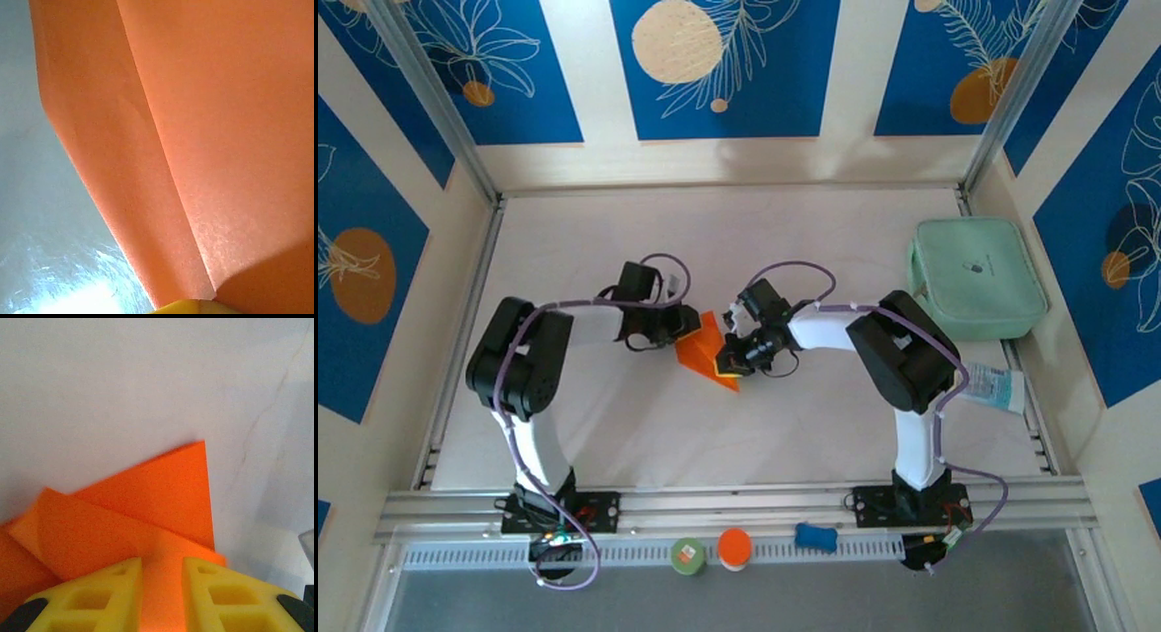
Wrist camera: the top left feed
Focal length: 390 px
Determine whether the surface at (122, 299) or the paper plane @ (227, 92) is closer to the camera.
paper plane @ (227, 92)
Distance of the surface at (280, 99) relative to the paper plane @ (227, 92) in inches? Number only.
0.4
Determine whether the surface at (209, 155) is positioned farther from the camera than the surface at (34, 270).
No
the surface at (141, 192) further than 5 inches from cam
No
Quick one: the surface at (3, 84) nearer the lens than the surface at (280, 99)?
No
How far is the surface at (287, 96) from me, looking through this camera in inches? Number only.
2.3
